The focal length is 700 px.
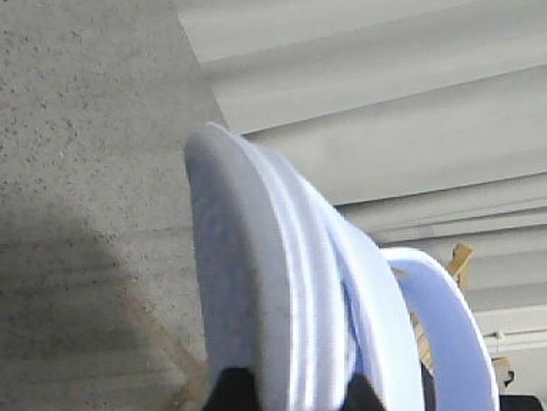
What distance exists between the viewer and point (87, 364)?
1.336 feet

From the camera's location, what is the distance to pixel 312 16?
0.664m

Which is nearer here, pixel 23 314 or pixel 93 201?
pixel 23 314

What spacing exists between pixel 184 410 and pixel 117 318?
0.136 m

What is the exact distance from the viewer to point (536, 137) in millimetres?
841

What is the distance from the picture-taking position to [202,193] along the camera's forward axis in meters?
0.131

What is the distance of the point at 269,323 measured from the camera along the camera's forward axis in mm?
98

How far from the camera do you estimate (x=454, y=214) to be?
1032mm

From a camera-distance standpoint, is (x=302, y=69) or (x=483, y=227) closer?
(x=302, y=69)

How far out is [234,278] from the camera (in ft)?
0.372

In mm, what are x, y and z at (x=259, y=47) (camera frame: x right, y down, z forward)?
(-14, -157, 708)

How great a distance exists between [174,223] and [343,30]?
0.834ft

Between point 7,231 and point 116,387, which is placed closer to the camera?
point 7,231

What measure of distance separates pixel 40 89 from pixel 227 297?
0.312 meters

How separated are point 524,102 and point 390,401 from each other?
74.0cm

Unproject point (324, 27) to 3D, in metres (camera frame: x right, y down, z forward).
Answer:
(0.049, -0.169, 0.676)

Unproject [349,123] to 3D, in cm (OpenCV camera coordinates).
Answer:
(9.2, -9.9, 85.2)

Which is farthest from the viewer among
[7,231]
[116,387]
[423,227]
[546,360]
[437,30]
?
[546,360]

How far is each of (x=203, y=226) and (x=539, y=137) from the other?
0.786 m

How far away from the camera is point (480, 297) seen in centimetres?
126.3

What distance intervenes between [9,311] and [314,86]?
0.490 meters

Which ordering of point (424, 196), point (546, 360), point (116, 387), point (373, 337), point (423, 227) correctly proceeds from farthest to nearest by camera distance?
1. point (546, 360)
2. point (423, 227)
3. point (424, 196)
4. point (116, 387)
5. point (373, 337)

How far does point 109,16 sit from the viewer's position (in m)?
0.511
